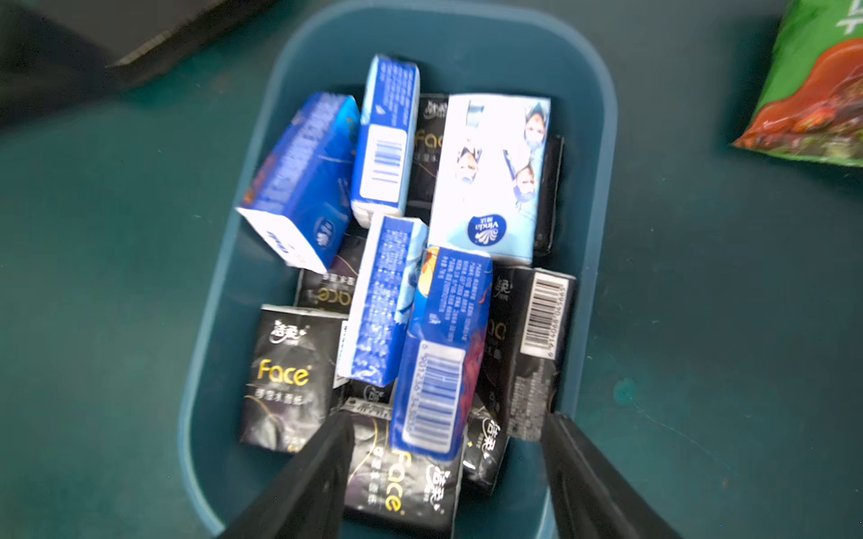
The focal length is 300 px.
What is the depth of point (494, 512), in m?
0.15
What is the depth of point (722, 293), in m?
0.17
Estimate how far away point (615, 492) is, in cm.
6.6
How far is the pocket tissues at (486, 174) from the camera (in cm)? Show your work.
Physical size ~ 5.0 cm
Edge pixels: (438, 169), (539, 181)
Size in pixels = sqrt((539 - 438)**2 + (181 - 169)**2) = 102 px
Depth = focal length * physical size / size in pixels = 300 * 5.0 / 102 = 14.7 cm
